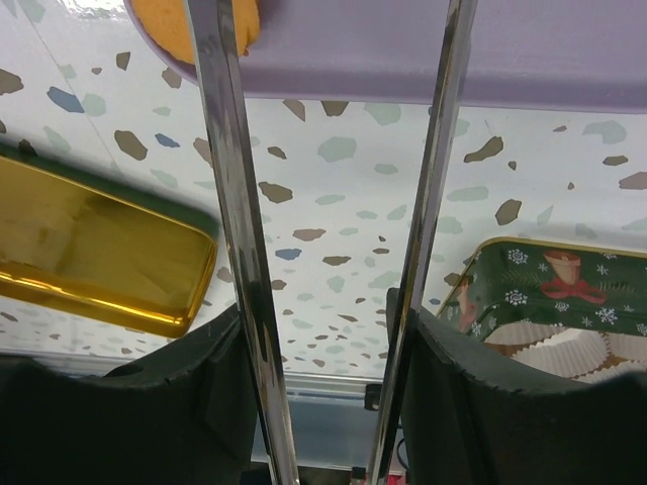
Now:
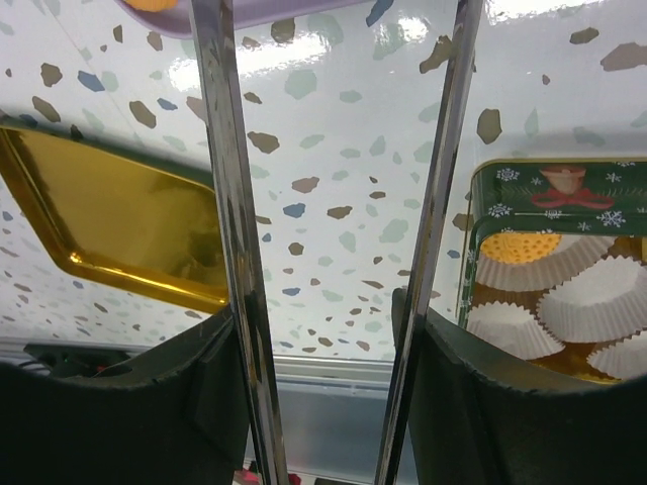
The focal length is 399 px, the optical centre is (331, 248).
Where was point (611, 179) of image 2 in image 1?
[600, 271]
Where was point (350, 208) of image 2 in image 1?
[348, 258]
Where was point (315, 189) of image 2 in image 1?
[318, 239]
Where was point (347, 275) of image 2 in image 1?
[324, 309]
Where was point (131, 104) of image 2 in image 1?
[118, 133]
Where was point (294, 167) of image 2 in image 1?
[302, 218]
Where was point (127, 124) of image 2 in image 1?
[106, 151]
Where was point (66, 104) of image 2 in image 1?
[20, 117]
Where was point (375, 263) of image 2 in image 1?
[357, 302]
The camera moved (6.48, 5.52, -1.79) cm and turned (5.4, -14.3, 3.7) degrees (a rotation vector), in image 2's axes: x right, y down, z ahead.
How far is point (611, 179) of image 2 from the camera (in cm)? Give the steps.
Match in image 1: (600, 271)
Lens distortion: small
Without the rotation = (600, 271) rotated by (-5.4, 14.3, -3.7) degrees = (785, 294)
Disparity in x = 785 − 611 = 174 px
Pixels from centre = 785 − 331 = 454 px
Depth = (focal length × move right − pixels from centre × move ahead) / disparity = (399 × 6.48 − 454 × (-1.79)) / 174 = (2585.52 − (-812.66)) / 174 = 3398.18 / 174 = 19.5 cm
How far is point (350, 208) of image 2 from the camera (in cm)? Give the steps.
Match in image 1: (348, 258)
Lens distortion: small
Without the rotation = (348, 258) rotated by (-5.4, 14.3, -3.7) degrees = (453, 293)
Disparity in x = 453 − 350 = 103 px
Pixels from centre = 453 − 331 = 122 px
Depth = (focal length × move right − pixels from centre × move ahead) / disparity = (399 × 6.48 − 122 × (-1.79)) / 103 = (2585.52 − (-218.38)) / 103 = 2803.9 / 103 = 27.2 cm
